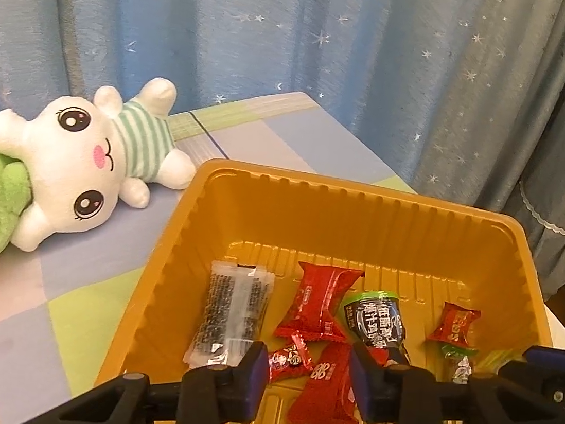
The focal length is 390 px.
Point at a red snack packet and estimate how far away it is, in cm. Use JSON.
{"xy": [321, 290], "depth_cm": 27.0}
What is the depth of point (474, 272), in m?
0.320
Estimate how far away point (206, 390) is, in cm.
8.8
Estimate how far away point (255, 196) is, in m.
0.306
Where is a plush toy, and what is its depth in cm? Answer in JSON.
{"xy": [6, 178], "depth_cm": 24.0}
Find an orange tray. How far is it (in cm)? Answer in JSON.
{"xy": [429, 250], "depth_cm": 31.7}
